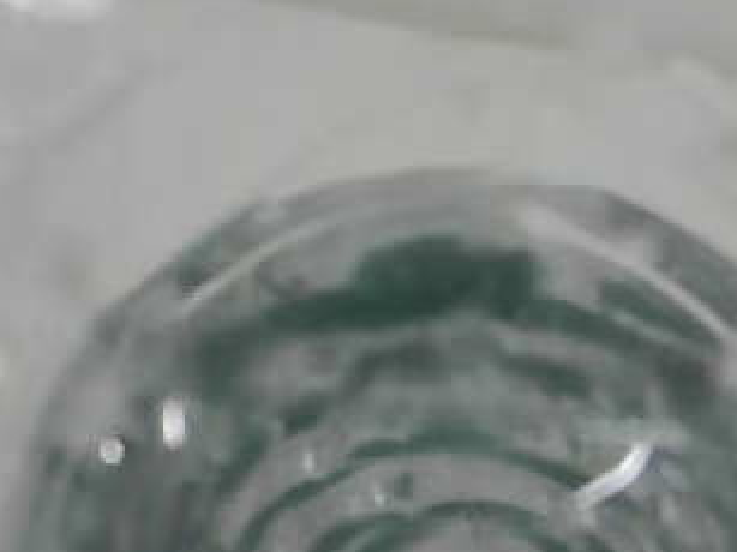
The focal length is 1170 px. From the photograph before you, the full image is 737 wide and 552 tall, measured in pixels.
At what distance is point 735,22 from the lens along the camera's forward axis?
0.37m

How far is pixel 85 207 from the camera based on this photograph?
1.017 feet

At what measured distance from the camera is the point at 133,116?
35.1 cm

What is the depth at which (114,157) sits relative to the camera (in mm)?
332

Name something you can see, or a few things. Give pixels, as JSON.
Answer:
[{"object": "bottle", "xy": [452, 404]}]

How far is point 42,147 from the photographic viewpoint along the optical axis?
0.34 metres
